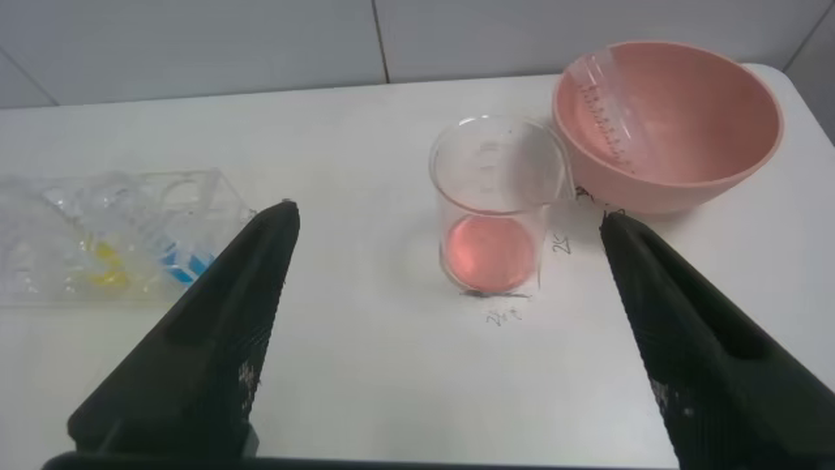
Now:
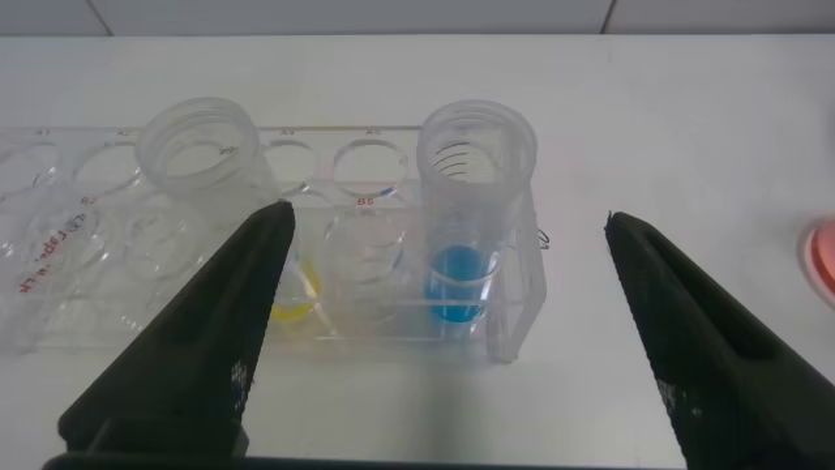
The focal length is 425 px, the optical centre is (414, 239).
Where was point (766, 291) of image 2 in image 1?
[411, 264]
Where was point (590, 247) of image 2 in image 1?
[311, 239]
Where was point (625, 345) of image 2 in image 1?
[307, 299]
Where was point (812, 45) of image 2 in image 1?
[534, 83]
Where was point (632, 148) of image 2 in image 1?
[367, 170]
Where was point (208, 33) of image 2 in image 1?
[117, 101]
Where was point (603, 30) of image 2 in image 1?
[387, 81]
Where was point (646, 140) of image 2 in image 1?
[380, 164]
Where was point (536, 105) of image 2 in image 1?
[316, 142]
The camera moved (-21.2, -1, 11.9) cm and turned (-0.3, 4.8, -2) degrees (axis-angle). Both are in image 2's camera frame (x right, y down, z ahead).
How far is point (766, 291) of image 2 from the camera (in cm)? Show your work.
In image 1: (411, 264)
Lens distortion: small
Without the rotation = (411, 264) rotated by (0.3, -4.8, 2) degrees = (374, 261)
Parallax in x = 374 - 766 = -392 px
Pixels from centre = 374 - 414 = -40 px
Depth = (focal length · move right - pixels from centre · move ahead) / parallax = (425 · (-21.2) - (-40) · 11.9) / (-392) = (-9010 - (-476)) / (-392) = -8534 / (-392) = 21.8 cm
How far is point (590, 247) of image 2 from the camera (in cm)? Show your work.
In image 1: (311, 239)
Lens distortion: small
Without the rotation = (311, 239) rotated by (0.3, -4.8, 2) degrees = (273, 232)
Parallax in x = 273 - 590 = -317 px
Pixels from centre = 273 - 414 = -141 px
Depth = (focal length · move right - pixels from centre · move ahead) / parallax = (425 · (-21.2) - (-141) · 11.9) / (-317) = (-9010 - (-1677.9)) / (-317) = -7332.1 / (-317) = 23.1 cm
